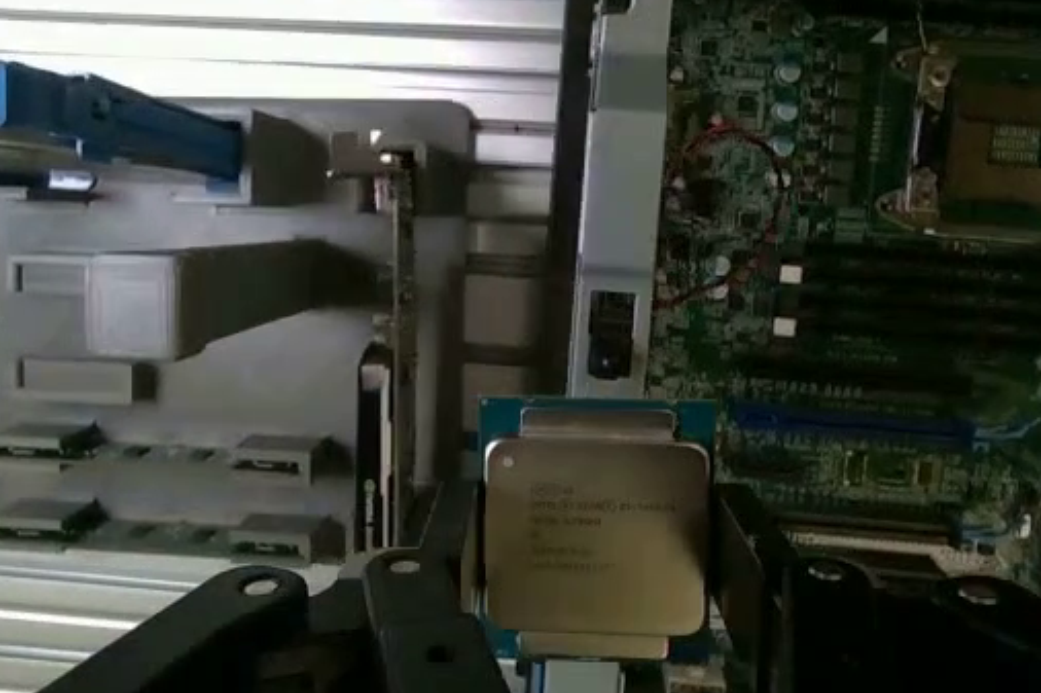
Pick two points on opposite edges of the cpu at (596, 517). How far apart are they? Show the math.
Actual size ≈ 4.2 cm
Edges: (595, 655), (597, 402)
Apparent size = sqrt((597 - 595)^2 + (655 - 402)^2) = 253 px
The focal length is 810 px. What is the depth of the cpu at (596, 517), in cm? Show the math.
Depth = focal length * actual size / apparent size = 810 * 4.2 / 253 = 13.4 cm
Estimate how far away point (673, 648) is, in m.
0.137
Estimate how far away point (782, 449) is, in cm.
33.5
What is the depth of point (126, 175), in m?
0.351
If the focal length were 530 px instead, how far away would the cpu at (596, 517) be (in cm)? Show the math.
Depth = focal length * actual size / apparent size = 530 * 4.2 / 253 = 8.8 cm
